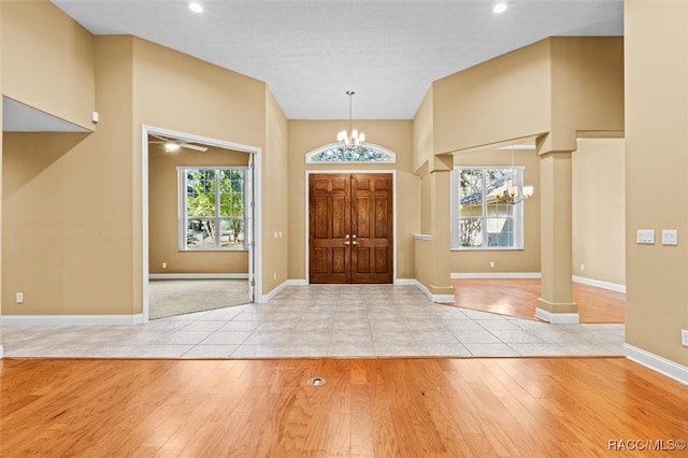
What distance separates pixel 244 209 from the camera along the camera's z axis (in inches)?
363

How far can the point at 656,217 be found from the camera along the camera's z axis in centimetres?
297

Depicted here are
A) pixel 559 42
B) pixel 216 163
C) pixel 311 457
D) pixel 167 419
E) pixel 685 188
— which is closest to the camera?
pixel 311 457

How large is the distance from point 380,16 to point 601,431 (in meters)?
4.36

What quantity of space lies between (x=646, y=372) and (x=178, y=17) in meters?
5.97

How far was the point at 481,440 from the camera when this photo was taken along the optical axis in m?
1.99

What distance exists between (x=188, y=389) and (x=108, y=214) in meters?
2.97

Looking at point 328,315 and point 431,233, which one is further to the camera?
point 431,233

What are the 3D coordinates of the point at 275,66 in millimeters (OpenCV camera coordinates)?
(-1042, -2486, 5270)

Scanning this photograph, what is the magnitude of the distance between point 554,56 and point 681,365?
12.2 ft

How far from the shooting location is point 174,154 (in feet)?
29.3

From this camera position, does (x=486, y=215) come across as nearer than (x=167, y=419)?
No

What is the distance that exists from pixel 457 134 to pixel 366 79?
1.76 metres

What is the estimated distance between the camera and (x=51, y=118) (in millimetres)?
3963

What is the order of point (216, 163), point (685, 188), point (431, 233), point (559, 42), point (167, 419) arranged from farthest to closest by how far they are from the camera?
point (216, 163), point (431, 233), point (559, 42), point (685, 188), point (167, 419)

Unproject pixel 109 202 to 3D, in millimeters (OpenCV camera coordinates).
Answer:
(-3043, -341, 4473)

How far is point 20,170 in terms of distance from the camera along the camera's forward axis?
4434 millimetres

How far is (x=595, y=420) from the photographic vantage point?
2.19 metres

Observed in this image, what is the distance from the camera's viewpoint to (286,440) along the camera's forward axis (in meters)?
2.01

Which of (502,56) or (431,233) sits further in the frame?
(431,233)

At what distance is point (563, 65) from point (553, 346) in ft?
11.5

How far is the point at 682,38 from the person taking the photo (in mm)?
2754

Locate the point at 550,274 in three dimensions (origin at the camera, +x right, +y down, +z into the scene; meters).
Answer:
(2.75, 0.61, 4.59)
